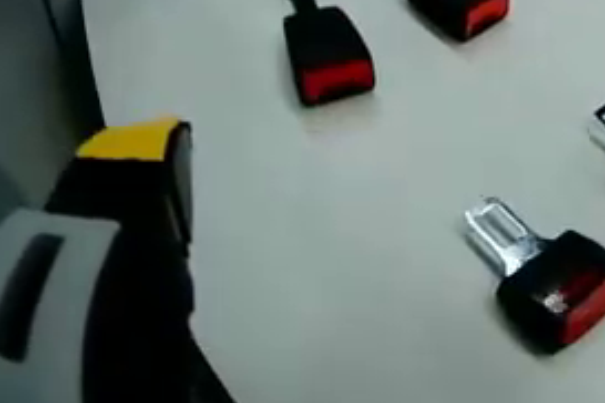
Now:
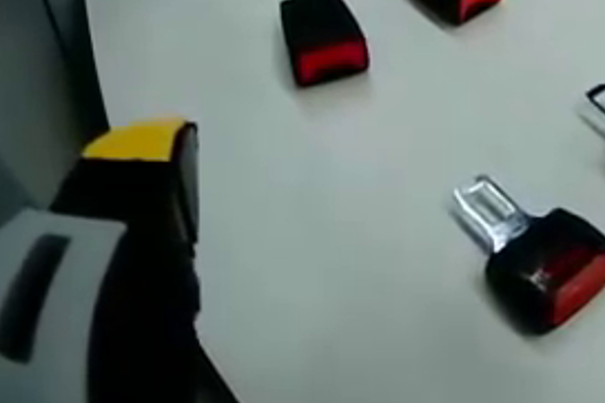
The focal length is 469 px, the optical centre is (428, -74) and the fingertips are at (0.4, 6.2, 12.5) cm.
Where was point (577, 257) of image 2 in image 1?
[589, 280]
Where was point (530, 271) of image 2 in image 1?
[543, 294]
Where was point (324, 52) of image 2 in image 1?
[330, 70]
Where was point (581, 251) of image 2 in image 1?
[593, 273]
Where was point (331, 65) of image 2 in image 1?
[337, 84]
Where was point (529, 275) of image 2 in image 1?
[542, 298]
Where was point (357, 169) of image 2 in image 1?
[365, 189]
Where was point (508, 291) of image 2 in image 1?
[520, 313]
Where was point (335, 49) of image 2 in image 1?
[341, 68]
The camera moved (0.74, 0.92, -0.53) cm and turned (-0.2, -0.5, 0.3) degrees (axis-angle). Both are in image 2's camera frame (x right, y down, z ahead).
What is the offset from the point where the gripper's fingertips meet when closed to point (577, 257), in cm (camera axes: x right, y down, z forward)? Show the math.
Same point in image 1: (589, 280)
Lens distortion: too large to triangulate
Depth by eye ≈ 15.4 cm
Right of the camera ≈ 6.3 cm
Down from the camera ≈ 14.0 cm
From the fingertips = (right, down, depth) − fingertips = (6.3, 14.0, 15.4) − (0.4, 6.2, 12.5) = (5.9, 7.8, 2.9) cm
Between the fingers? no
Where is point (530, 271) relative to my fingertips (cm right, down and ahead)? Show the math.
Same point in image 1: (543, 294)
Lens distortion: too large to triangulate
Depth by eye ≈ 15.2 cm
Right of the camera ≈ 4.2 cm
Down from the camera ≈ 14.3 cm
From the fingertips = (right, down, depth) − fingertips = (4.2, 14.3, 15.2) − (0.4, 6.2, 12.5) = (3.8, 8.1, 2.7) cm
Between the fingers? no
